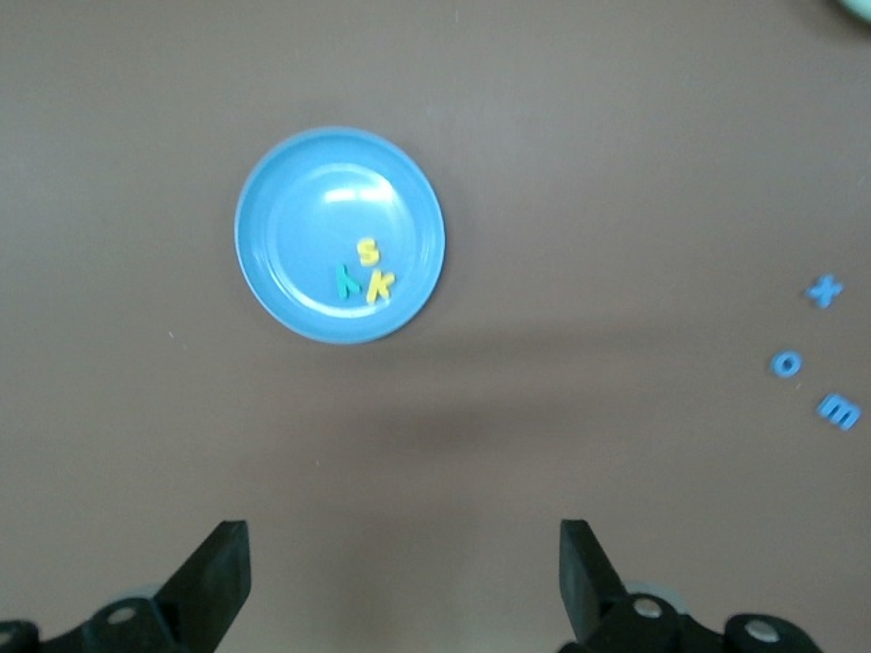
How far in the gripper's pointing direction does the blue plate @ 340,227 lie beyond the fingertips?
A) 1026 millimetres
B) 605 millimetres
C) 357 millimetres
C
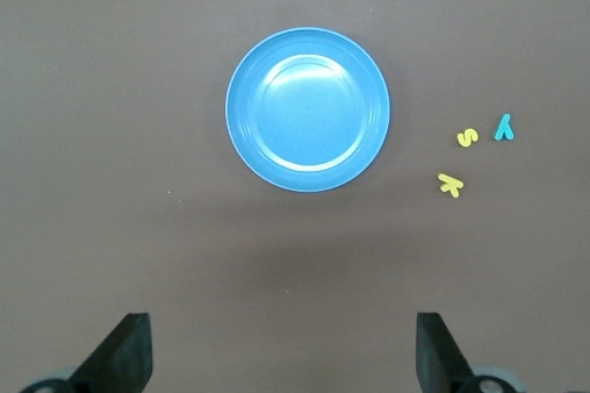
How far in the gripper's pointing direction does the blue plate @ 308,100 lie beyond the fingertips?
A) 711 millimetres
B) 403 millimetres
B
